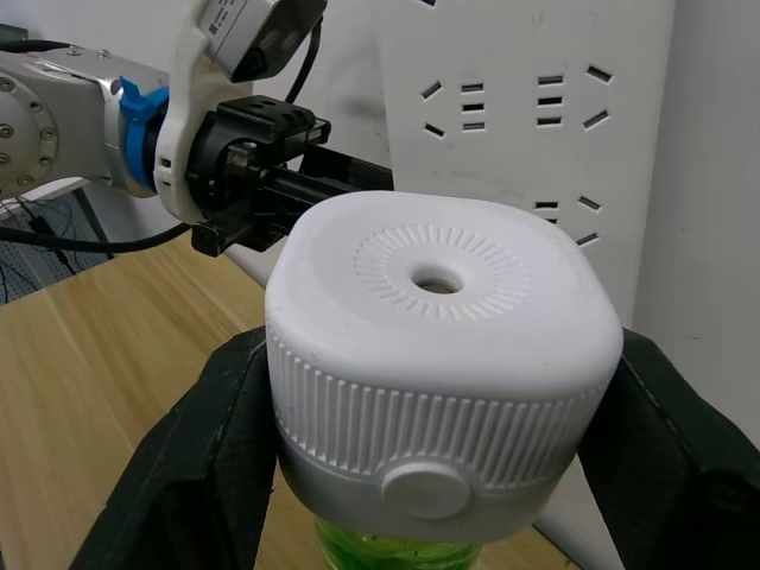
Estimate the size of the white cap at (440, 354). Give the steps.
Real span ≈ 6.4 cm
Opposite edges: (421, 538), (457, 198)
Apparent span = sqrt((457 - 421)^2 + (538 - 198)^2) = 342 px
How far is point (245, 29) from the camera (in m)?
0.152
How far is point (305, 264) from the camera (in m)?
0.073
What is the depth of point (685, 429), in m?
0.063
